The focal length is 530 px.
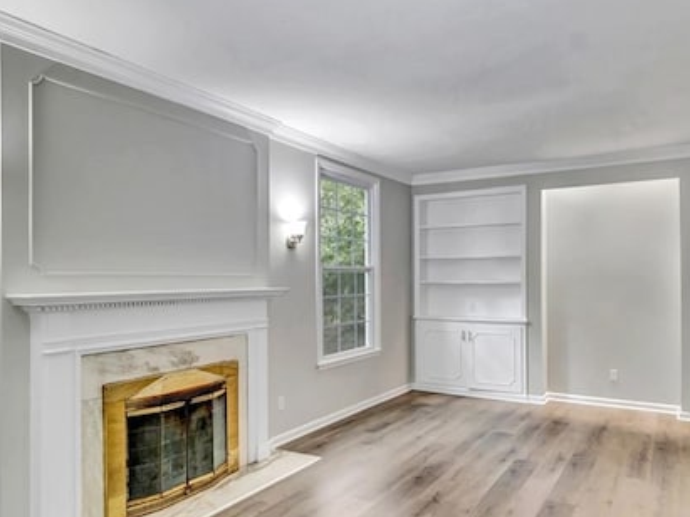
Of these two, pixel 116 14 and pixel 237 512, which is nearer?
pixel 116 14

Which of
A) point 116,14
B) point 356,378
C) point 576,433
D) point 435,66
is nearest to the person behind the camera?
point 116,14

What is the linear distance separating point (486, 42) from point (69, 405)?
2.84 metres

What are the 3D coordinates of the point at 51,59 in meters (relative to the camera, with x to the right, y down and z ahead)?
(-1.49, -1.01, 2.87)

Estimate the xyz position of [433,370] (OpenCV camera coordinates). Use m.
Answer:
(1.07, 1.33, 6.09)

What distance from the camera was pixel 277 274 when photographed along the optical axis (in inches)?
169

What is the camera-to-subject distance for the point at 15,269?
2.69m

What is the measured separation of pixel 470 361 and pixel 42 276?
441 centimetres

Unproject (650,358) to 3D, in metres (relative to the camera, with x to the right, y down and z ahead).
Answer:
(3.12, 1.02, 5.09)

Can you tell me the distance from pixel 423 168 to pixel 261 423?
332 cm

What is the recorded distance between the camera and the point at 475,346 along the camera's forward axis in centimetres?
583

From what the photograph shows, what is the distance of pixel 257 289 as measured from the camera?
389 centimetres

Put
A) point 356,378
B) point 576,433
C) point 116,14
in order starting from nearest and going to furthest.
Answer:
point 116,14 < point 576,433 < point 356,378

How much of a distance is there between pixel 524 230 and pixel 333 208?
2.12 m

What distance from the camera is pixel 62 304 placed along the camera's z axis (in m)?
2.74

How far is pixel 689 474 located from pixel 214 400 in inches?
131

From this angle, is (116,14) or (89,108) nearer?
(116,14)

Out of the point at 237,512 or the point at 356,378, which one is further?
the point at 356,378

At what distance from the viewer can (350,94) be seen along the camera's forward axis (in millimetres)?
3535

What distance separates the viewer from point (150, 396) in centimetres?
317

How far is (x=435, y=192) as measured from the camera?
6.17 metres

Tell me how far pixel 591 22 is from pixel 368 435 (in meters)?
3.47

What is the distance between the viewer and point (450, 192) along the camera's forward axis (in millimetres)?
6066
